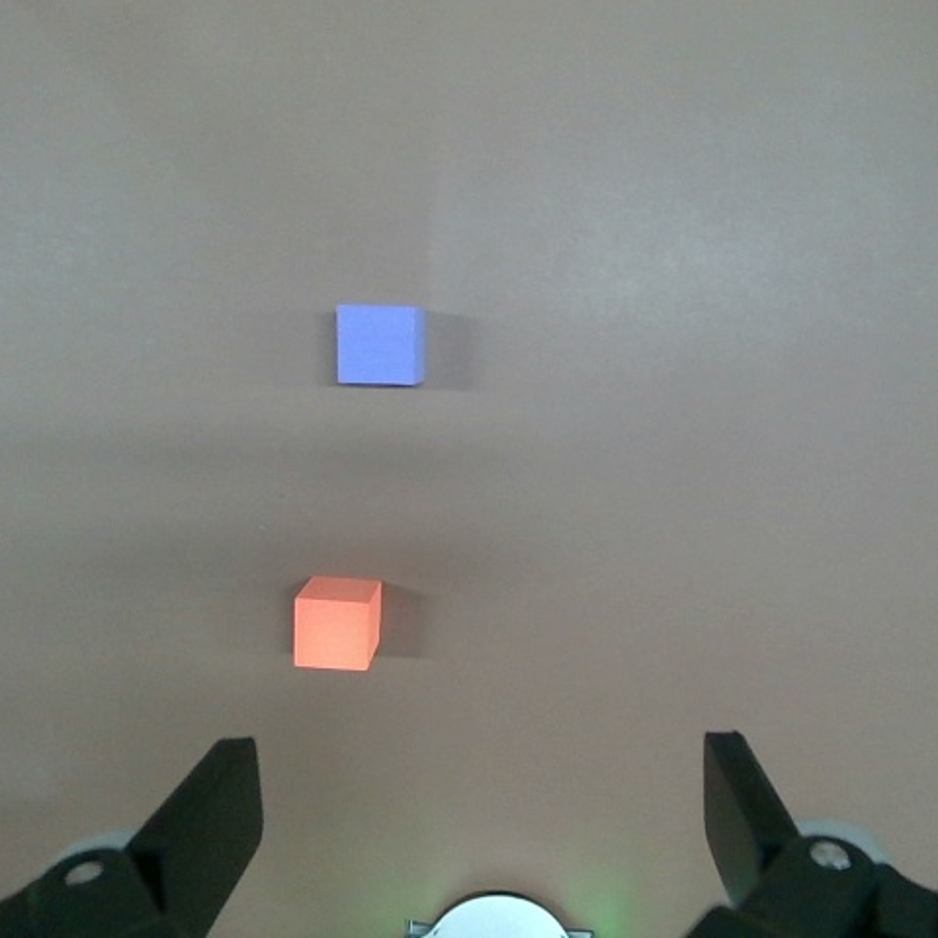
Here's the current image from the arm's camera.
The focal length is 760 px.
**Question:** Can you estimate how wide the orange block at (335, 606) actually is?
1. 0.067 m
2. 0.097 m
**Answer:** 1

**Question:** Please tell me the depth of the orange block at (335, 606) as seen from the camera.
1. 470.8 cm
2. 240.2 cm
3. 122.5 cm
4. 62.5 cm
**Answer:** 4

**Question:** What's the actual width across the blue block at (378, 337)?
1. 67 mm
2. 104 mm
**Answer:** 1

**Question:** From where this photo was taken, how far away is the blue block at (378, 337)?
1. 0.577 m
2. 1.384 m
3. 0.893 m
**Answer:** 1

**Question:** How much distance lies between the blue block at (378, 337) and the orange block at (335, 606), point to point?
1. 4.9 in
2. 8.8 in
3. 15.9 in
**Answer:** 2

